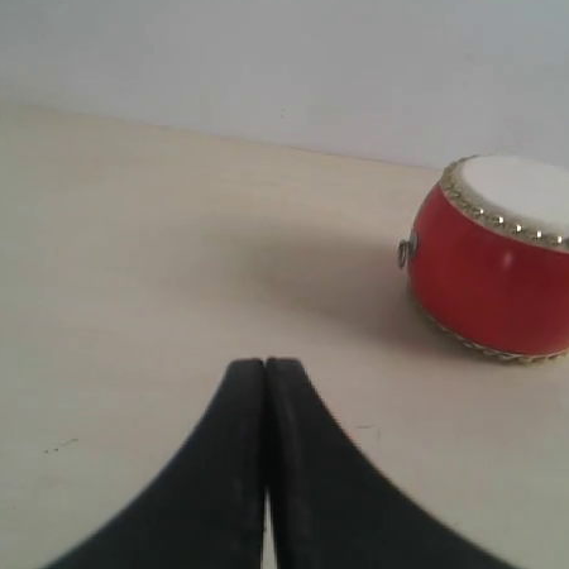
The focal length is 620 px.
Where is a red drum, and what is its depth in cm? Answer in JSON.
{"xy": [515, 254], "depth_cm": 37.3}
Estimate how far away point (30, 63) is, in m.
0.670
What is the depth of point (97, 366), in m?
0.371
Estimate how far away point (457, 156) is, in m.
0.675
